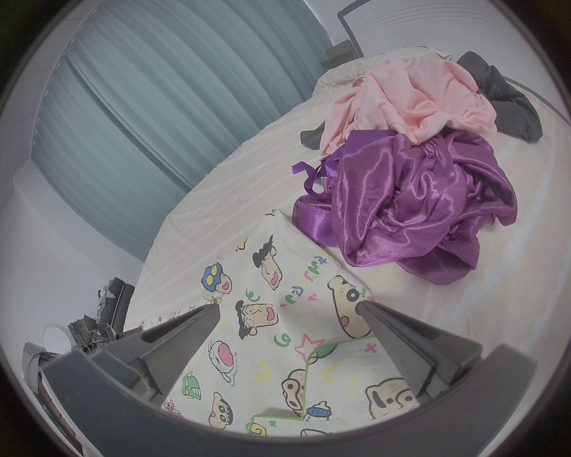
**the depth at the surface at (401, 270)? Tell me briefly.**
112 mm.

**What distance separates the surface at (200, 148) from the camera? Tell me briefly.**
The camera is 1088 mm from the surface at (200, 148).

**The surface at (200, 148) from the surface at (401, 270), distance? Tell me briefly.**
Looks like 1446 mm.

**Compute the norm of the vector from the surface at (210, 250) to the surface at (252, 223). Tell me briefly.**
They're about 123 mm apart.

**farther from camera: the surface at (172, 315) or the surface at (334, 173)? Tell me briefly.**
The surface at (172, 315), by depth.

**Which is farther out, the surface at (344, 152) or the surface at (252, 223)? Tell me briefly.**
The more distant is the surface at (252, 223).

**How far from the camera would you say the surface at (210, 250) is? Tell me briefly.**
That's 316 mm.

